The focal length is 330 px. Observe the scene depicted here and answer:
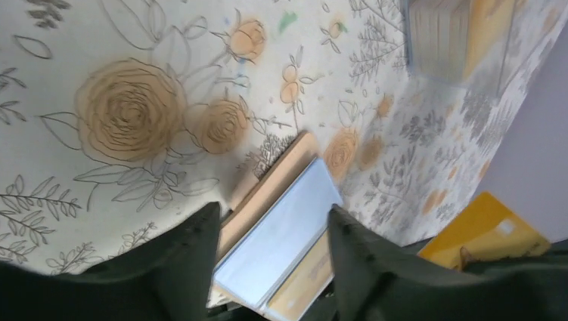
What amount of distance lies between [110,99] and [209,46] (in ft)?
0.14

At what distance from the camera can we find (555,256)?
0.647 feet

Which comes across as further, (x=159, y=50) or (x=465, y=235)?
(x=465, y=235)

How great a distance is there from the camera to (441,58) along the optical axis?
217mm

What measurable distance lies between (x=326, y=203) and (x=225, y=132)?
104mm

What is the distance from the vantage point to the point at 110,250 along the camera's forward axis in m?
0.14

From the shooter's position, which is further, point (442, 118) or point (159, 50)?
point (442, 118)

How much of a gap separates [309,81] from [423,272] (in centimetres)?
12.7

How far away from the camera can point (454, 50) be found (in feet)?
0.68

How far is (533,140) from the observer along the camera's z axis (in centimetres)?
56.3

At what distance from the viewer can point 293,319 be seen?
0.864 feet

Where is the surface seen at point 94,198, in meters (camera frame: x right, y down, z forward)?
(-0.072, 0.014, 0.121)

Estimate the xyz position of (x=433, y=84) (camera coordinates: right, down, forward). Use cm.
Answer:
(13.2, -6.7, 29.0)

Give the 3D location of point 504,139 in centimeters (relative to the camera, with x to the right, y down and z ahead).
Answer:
(39.5, -3.8, 58.7)

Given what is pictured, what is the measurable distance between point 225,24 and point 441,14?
0.447ft

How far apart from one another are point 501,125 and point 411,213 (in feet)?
0.88

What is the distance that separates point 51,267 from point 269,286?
0.13 meters

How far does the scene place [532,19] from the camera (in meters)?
0.41

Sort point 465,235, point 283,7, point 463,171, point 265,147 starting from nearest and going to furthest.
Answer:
point 283,7 → point 265,147 → point 465,235 → point 463,171

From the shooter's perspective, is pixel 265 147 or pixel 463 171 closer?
pixel 265 147

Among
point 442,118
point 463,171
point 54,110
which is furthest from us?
point 463,171

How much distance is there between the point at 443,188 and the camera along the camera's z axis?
1.467 ft

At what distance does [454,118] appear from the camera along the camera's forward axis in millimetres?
364
